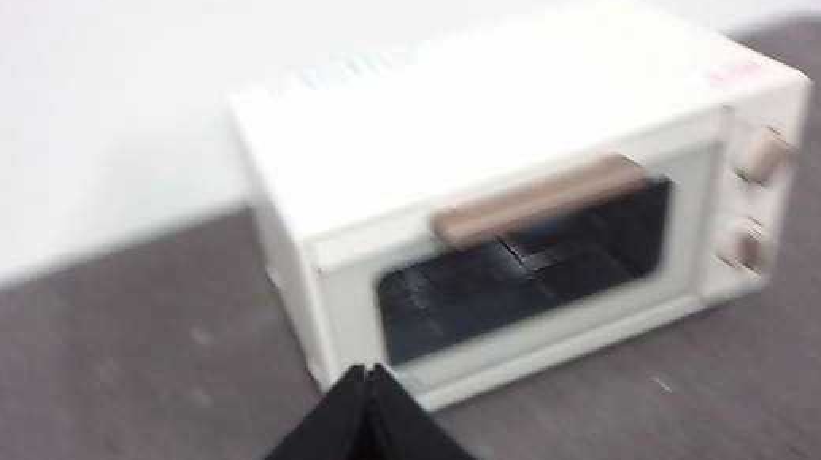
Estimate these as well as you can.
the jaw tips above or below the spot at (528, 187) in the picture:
Below.
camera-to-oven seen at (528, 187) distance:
443 mm.
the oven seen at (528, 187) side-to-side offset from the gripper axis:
Right by 98 mm.
